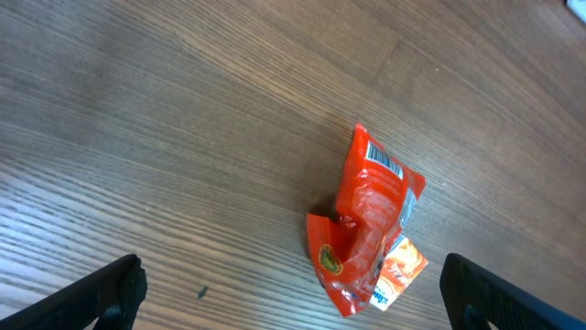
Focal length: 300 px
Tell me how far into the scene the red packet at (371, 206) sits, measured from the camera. 9 in.
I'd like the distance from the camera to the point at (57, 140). 8 in.
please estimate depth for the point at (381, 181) 10 in.
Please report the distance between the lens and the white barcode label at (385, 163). 10 in.
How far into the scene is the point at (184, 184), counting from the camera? 10 in.
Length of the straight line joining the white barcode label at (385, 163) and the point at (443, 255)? 7 in.
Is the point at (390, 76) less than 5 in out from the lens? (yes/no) No.
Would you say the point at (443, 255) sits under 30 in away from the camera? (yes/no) Yes.
